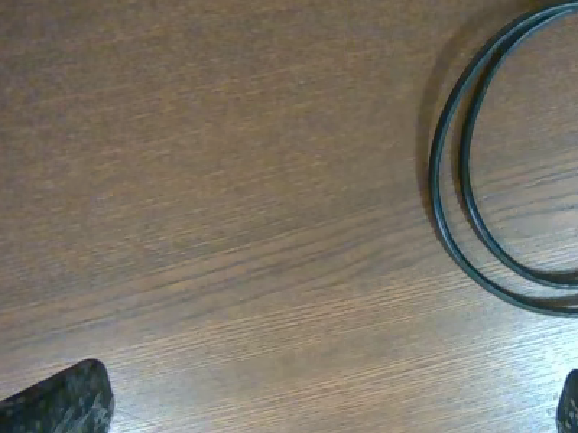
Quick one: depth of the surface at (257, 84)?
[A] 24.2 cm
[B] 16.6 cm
A
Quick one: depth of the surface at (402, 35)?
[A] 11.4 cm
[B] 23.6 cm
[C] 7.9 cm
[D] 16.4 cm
B
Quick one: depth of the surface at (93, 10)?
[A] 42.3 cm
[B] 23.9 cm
B
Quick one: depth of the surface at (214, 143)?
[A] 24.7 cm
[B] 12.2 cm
A
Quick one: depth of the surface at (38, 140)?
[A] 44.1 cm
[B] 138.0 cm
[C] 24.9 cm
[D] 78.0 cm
C
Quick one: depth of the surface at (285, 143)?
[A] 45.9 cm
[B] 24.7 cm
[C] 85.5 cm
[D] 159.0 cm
B
